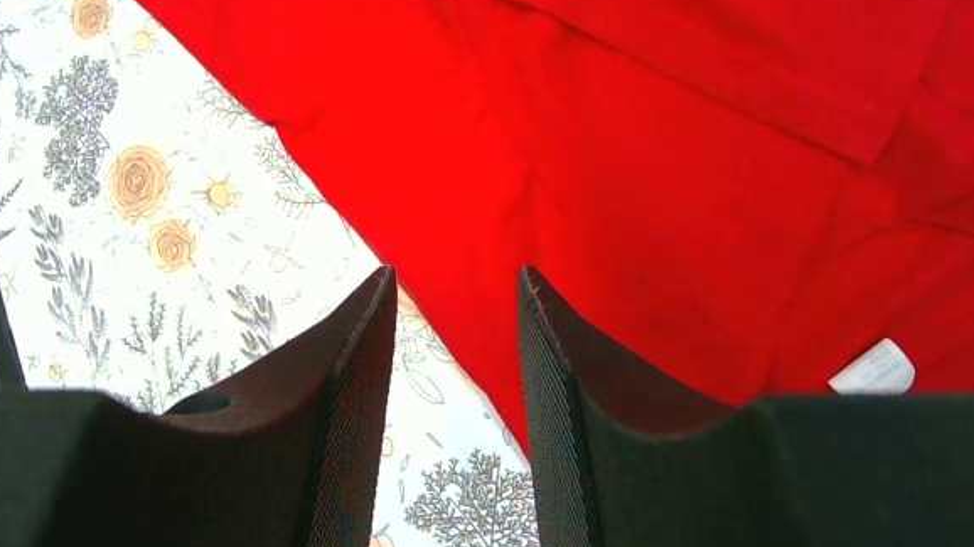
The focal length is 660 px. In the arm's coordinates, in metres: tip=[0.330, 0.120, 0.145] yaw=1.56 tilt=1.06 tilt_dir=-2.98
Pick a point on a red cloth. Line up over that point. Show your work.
Red cloth: at (600, 42)
Going straight down, the gripper lands at: (548, 291)
Error right in the picture ≈ 0.024 m
Error up in the picture ≈ 0.099 m
Picture right, in the arm's axes = (cos(yaw), sin(yaw)) = (cos(1.56), sin(1.56)) = (0.011, 1.000)
Picture up, in the arm's axes = (-sin(yaw), cos(yaw)) = (-1.000, 0.011)
Move = error right * picture right + error up * picture up = 0.024 * (0.011, 1.000) + 0.099 * (-1.000, 0.011) = (-0.099, 0.025) m
New position = tip + move = (0.330, 0.120) + (-0.099, 0.025) = (0.231, 0.145) m
Length of the move = sqrt((-0.099)^2 + 0.025^2) = 0.102 m
Lined up already (within 0.02 m)? 0.102 >= 0.02, so no
